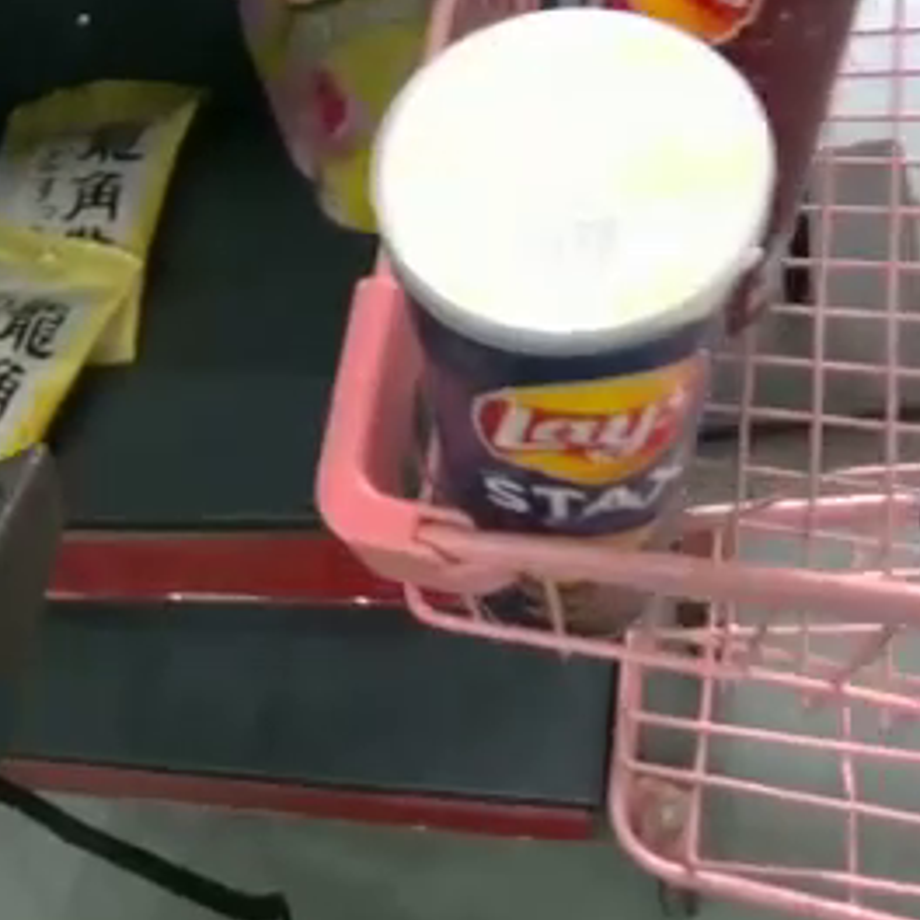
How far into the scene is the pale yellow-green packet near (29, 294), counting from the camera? 24.6 in.
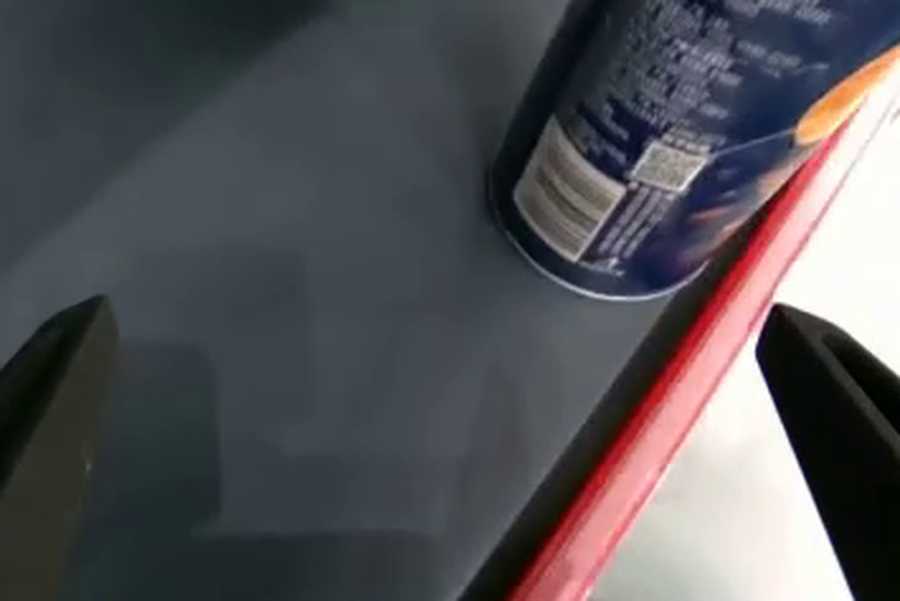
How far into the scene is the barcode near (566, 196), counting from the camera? 7.9 in.
